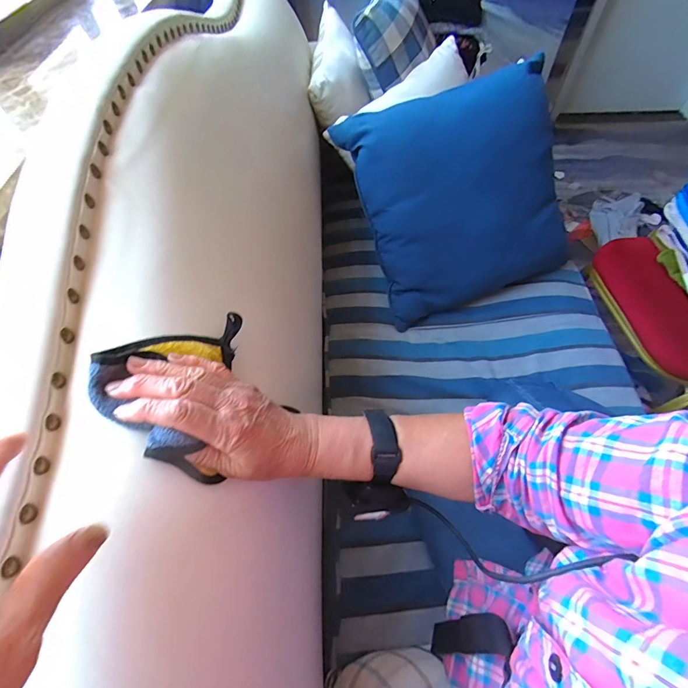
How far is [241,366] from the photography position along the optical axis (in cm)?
77.0

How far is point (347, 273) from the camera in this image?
39.27 inches

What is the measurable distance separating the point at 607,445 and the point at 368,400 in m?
0.51

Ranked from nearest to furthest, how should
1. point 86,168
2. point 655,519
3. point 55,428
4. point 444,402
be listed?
point 655,519
point 55,428
point 86,168
point 444,402

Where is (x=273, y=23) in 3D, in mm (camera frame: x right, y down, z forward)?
(-192, -877, 1044)

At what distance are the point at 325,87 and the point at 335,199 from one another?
16.35 inches

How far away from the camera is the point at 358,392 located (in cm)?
79.4

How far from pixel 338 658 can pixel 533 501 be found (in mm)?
424

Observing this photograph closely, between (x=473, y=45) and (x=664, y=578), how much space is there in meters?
1.48

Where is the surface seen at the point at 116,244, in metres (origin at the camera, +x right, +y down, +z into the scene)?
(-0.213, -0.093, 0.359)

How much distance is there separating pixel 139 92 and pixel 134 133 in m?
0.08

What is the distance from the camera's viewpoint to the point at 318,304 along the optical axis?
2.968 ft

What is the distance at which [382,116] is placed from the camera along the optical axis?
0.79m

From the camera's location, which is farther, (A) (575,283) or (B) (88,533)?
(A) (575,283)

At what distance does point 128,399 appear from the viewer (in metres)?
0.30

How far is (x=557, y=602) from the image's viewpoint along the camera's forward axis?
0.23m

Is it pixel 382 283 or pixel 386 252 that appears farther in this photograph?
pixel 382 283

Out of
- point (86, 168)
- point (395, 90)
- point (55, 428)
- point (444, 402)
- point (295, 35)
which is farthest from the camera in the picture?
point (295, 35)

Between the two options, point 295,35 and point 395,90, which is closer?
point 395,90

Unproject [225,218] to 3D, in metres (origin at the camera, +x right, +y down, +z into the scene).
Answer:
(-0.224, -0.237, 0.725)

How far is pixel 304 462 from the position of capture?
34.5 centimetres

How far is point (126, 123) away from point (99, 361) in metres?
0.29

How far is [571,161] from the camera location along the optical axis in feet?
6.75
